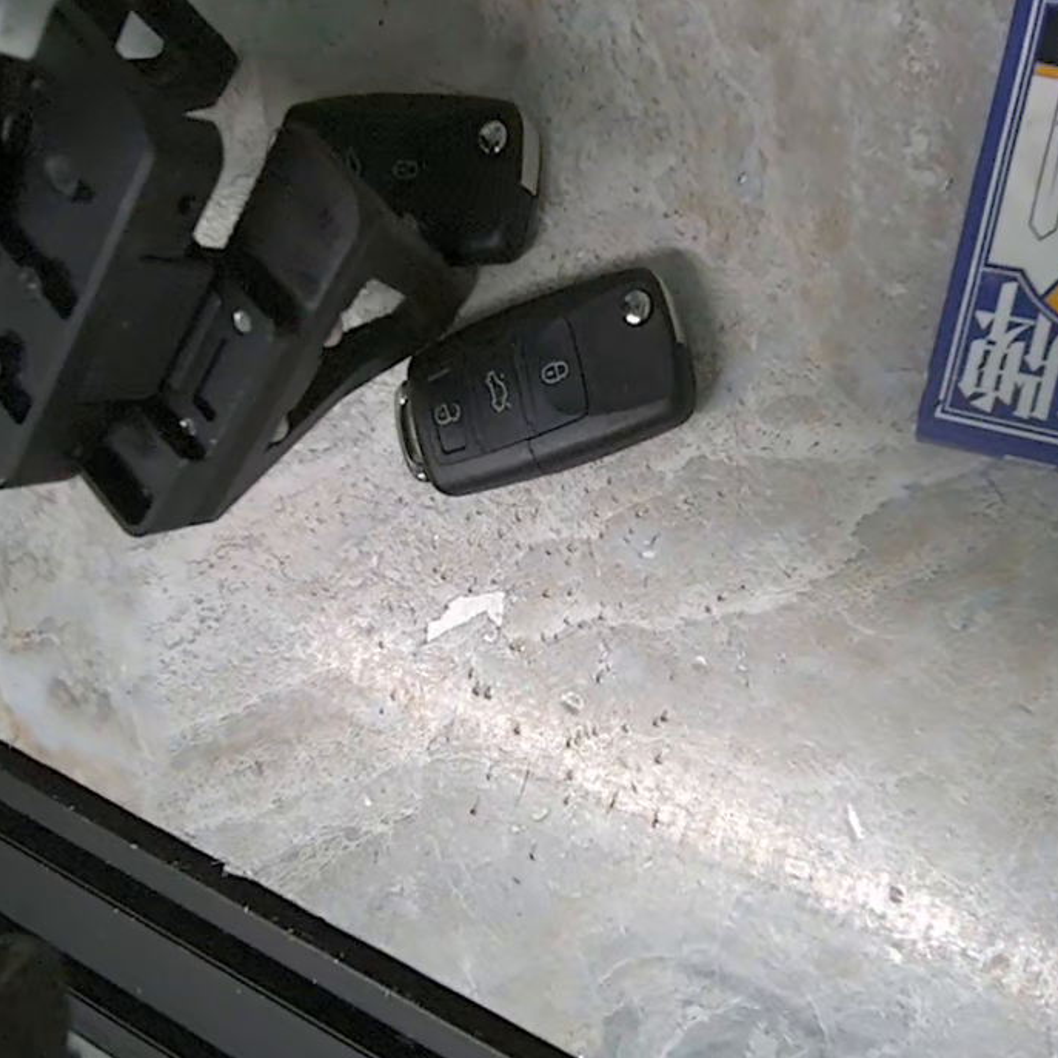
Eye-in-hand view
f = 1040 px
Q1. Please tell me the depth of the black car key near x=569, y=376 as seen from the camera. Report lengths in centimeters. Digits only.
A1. 22.6

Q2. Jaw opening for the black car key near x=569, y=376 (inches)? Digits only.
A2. 1.4

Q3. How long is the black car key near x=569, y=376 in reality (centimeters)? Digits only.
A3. 6.7

